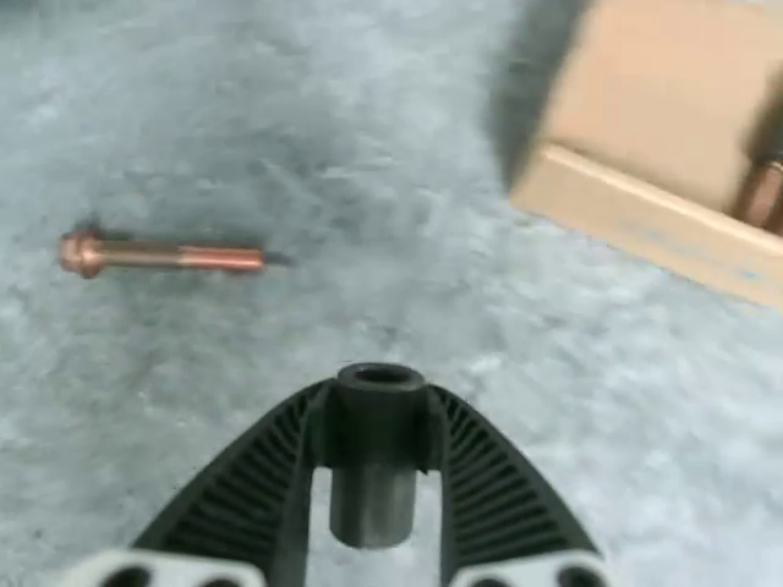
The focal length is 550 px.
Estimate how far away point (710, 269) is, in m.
0.213
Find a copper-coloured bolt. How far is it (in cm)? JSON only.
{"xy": [86, 253], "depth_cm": 21.0}
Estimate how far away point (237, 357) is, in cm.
21.6
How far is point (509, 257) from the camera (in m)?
0.225
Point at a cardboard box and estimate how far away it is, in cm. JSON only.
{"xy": [667, 91], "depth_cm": 24.1}
